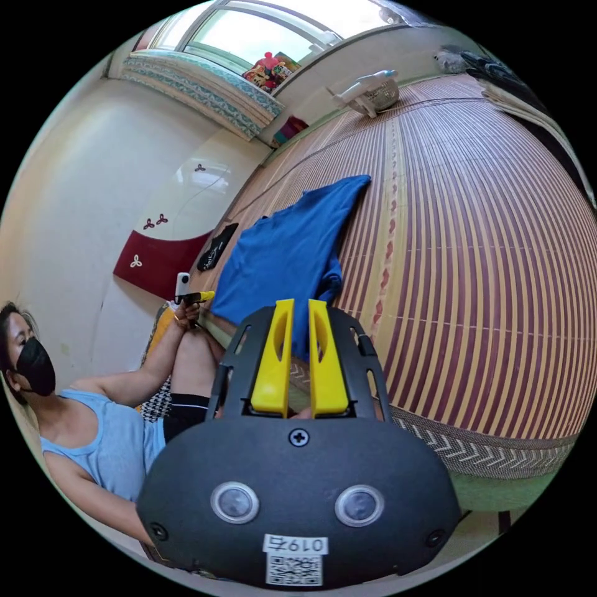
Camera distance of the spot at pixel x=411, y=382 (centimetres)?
15.0 cm, roughly.
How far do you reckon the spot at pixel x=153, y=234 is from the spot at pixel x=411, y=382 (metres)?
Looks like 1.881 m.
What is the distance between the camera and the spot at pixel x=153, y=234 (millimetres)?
Around 1181 mm.
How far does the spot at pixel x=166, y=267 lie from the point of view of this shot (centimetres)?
127.8 cm or so.
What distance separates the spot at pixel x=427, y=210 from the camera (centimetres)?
19.8 cm, roughly.
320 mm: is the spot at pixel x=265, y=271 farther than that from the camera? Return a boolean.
True
